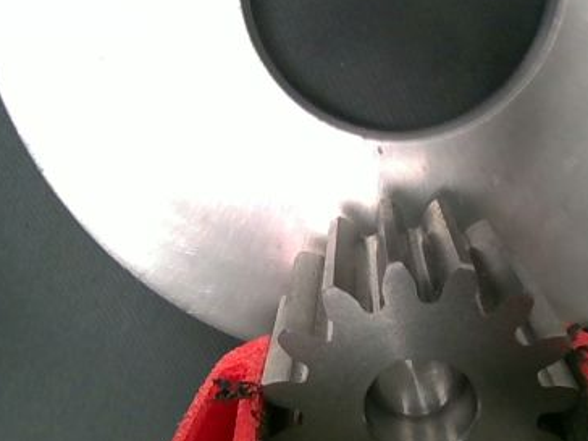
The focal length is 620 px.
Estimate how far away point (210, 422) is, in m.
0.075
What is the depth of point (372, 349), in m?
0.077
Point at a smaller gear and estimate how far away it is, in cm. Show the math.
Location: (467, 354)
Endpoints: (268, 359), (561, 359)
Size in pixels = 561 − 268 = 293 px
Real size ≈ 3.8 cm
Depth = focal length × real size ÷ size in pixels = 620 × 3.8 ÷ 293 = 8.0 cm
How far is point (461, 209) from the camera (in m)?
0.109
